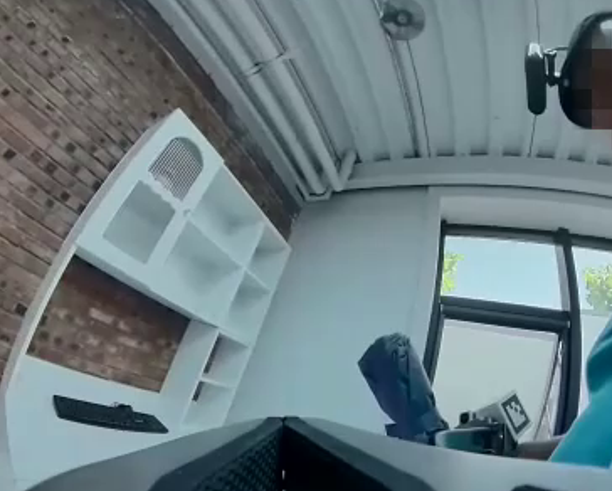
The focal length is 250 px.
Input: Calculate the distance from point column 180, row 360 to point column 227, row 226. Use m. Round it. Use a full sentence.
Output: Taking depth into account, point column 180, row 360 and point column 227, row 226 are 0.8m apart.
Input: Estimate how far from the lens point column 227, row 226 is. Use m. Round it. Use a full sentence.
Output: Relative to the camera, point column 227, row 226 sits at a depth of 1.5m.
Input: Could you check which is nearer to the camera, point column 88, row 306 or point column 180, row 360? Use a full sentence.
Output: Checking point column 88, row 306 against point column 180, row 360, the one with less depth is point column 88, row 306.
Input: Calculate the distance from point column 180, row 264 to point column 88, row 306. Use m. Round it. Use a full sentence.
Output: The Euclidean distance from point column 180, row 264 to point column 88, row 306 measures 0.5m.
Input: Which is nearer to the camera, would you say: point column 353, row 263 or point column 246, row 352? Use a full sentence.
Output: Comparing point column 353, row 263 with point column 246, row 352, the nearer to the camera is point column 246, row 352.
